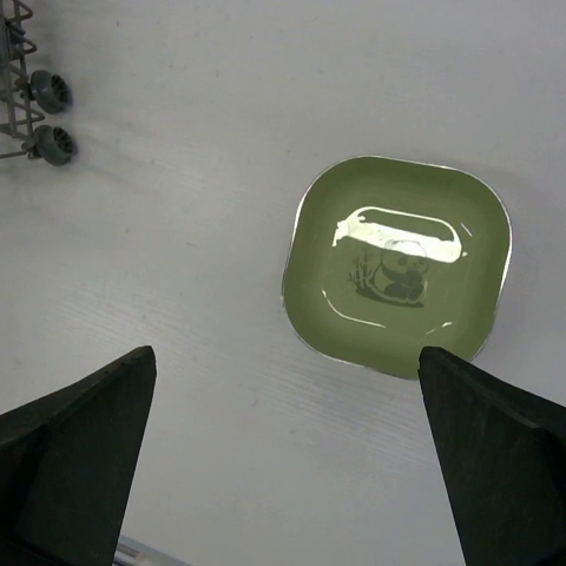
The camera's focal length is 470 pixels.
1. Check which is nearer my gripper tips — the green plate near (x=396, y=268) or the rack wheel near (x=51, y=91).
green plate
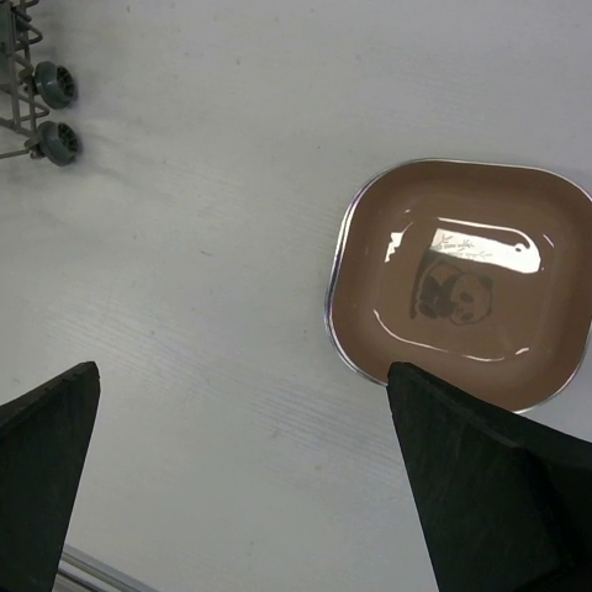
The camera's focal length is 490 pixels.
2. Check which is nearer my gripper tips — the brown panda plate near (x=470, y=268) or the rack wheel near (x=53, y=80).
brown panda plate
